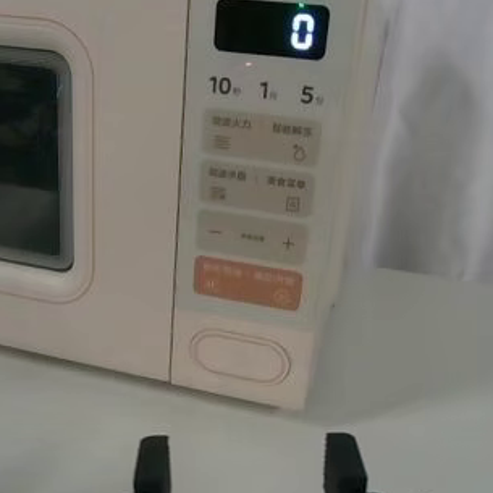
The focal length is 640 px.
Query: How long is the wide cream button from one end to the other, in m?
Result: 0.056m
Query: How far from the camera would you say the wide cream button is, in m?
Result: 0.359m
